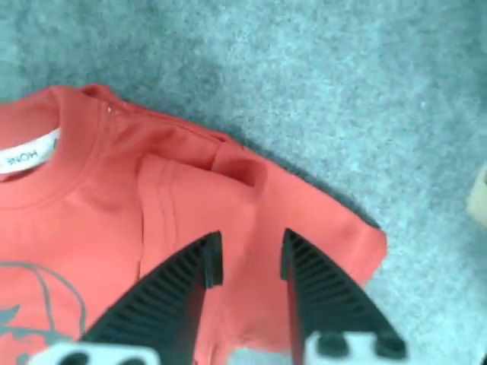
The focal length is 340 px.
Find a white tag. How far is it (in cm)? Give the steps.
Location: (20, 157)
Edge pixels: (26, 143), (35, 165)
Apparent size = √((35 - 26)² + (165 - 143)²) = 24 px
True size ≈ 1.0 cm
Depth = focal length × true size / apparent size = 340 × 1.0 / 24 = 14.2 cm
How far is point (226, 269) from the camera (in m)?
0.200
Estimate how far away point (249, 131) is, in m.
0.173
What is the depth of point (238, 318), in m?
0.218
